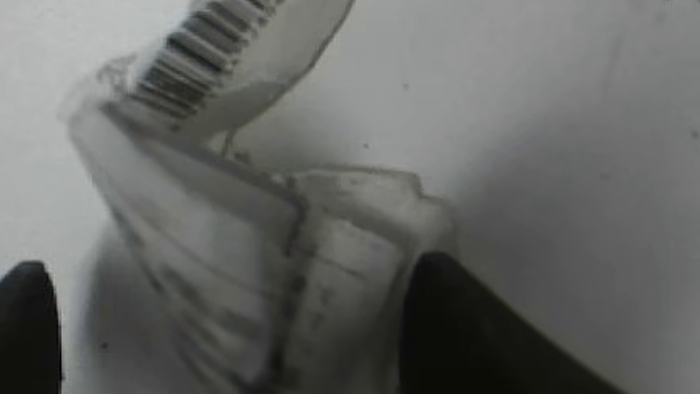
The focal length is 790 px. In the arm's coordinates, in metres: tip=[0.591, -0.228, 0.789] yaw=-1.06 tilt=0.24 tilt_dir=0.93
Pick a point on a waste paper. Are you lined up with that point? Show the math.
Waste paper: pixel (261, 268)
Going straight down, the gripper lands at: (233, 323)
Error right in the picture ≈ 0.006 m
Error up in the picture ≈ 0.016 m
Picture right, in the arm's axes = (cos(yaw), sin(yaw)) = (cos(-1.06), sin(-1.06)) = (0.489, -0.872)
Picture up, in the arm's axes = (-sin(yaw), cos(yaw)) = (0.872, 0.489)
Move = error right · picture right + error up · picture up = 0.006 · (0.489, -0.872) + 0.016 · (0.872, 0.489) = (0.017, 0.003) m
Target = tip + move = (0.591, -0.228) + (0.017, 0.003) = (0.608, -0.225) m
Distance to move = √(0.017² + 0.003²) = 0.017 m
Lined up (within 0.02 m)? 0.017 < 0.02, so yes
